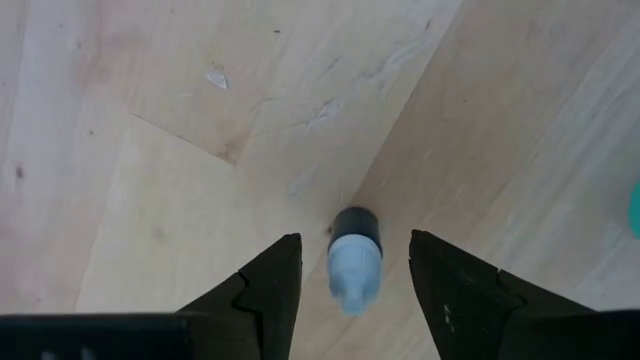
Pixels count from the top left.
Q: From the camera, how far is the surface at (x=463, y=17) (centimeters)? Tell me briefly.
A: Estimated at 11 cm.
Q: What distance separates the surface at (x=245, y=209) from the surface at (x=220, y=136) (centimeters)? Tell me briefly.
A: About 3 cm.
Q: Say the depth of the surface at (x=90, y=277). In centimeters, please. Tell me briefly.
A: That's 16 cm.
